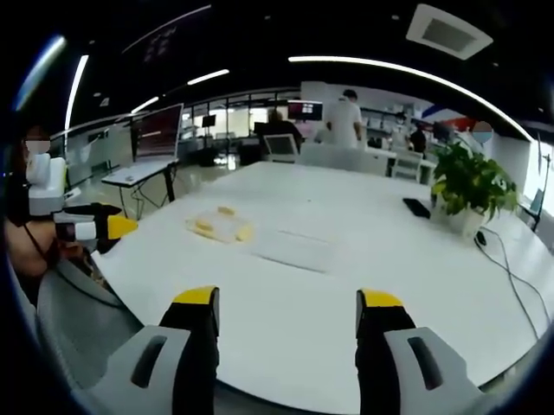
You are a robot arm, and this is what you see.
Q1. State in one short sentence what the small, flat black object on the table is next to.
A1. The flat black object is next to the white pot.

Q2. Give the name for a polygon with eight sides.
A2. An octagon

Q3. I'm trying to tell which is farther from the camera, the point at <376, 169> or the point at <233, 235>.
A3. the point at <376, 169>

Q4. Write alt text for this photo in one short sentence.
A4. A wide-angle view of a white table in an open office, with yellow-tipped gripper jaws in the foreground.

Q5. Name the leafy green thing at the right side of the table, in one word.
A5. Plant

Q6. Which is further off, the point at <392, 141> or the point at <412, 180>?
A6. the point at <392, 141>

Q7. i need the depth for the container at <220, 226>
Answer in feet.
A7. 1.6ft

